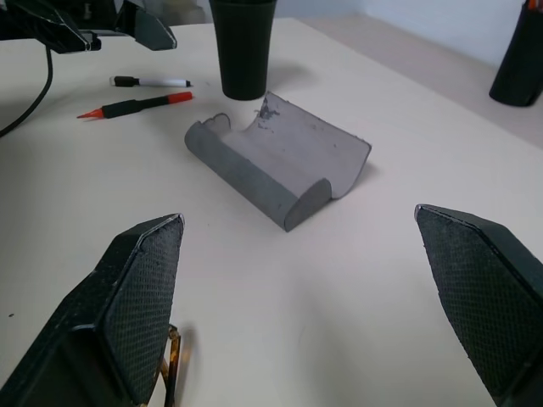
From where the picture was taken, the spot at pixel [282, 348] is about 19.5 cm away.
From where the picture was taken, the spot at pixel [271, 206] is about 26.5 cm away.
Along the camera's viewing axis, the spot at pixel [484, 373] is 7.0 cm out.
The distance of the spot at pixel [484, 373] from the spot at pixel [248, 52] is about 39.7 cm.
